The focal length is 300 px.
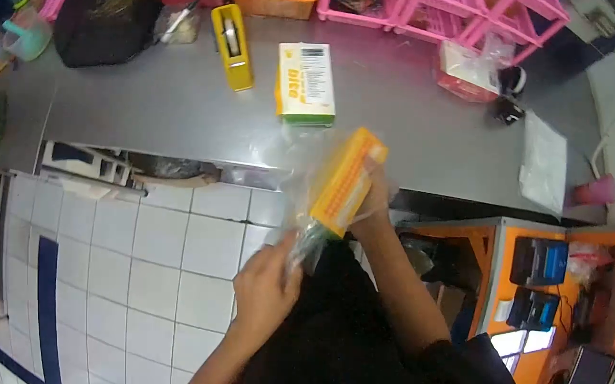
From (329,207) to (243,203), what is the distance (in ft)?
3.53

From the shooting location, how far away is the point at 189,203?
1397 millimetres

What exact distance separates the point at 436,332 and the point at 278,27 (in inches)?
34.22

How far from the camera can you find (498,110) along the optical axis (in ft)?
2.19

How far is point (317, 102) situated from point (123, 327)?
1.60m

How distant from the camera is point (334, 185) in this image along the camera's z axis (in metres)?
0.42

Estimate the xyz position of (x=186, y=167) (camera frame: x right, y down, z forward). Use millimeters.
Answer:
(-441, -91, 1008)

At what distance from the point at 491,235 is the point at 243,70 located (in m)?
0.76

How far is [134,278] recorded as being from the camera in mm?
1336

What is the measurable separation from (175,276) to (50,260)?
3.066 ft

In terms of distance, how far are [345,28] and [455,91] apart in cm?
32.1

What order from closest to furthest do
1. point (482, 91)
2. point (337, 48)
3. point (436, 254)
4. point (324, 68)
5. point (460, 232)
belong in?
point (324, 68) → point (482, 91) → point (337, 48) → point (460, 232) → point (436, 254)

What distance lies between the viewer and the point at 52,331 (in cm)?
122.5

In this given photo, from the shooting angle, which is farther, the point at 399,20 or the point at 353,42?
the point at 353,42

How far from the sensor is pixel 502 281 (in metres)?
0.63

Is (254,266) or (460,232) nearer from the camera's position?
(254,266)

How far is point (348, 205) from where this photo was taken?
0.41m

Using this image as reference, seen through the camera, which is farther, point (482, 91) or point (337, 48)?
point (337, 48)

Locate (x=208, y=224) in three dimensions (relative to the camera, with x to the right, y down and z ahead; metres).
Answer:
(-0.490, 0.162, 1.400)

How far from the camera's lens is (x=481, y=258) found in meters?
0.72

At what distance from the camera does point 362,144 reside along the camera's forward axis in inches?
17.93

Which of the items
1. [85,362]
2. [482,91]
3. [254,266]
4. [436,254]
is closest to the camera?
[254,266]

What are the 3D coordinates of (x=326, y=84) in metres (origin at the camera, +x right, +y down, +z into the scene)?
(0.041, -0.214, 0.563)
